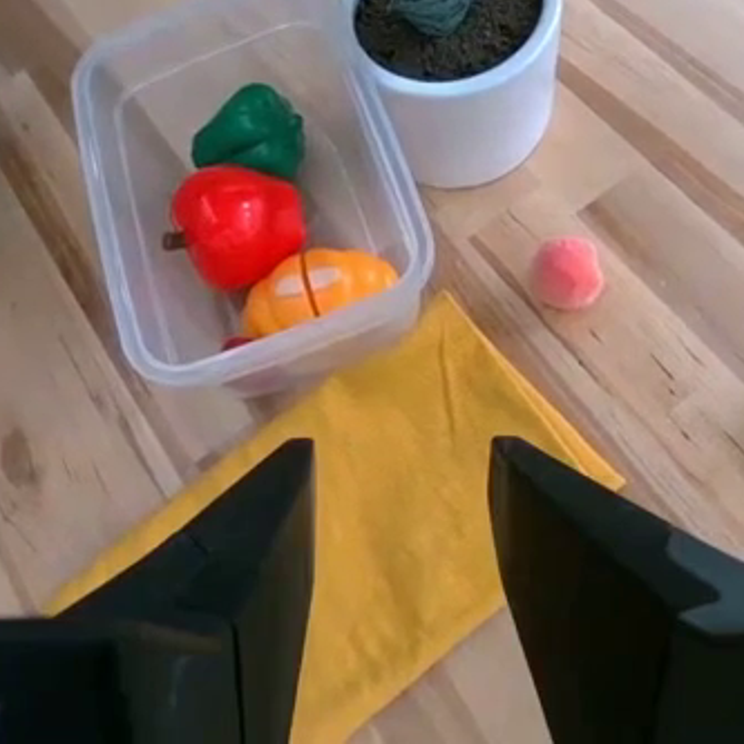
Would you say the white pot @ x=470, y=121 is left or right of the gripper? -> right
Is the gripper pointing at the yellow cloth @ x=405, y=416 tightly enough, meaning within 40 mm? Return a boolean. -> false
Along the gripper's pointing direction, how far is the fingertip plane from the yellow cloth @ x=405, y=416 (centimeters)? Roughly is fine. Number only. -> 19
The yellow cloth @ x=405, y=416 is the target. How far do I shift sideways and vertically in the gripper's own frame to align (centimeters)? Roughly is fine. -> right: 2, then down: 8
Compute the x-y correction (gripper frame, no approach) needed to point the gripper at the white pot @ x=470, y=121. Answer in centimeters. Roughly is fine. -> right: 4, then up: 4
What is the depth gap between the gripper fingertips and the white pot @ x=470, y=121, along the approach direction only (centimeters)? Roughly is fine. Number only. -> 23
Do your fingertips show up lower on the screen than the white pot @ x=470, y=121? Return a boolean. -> true
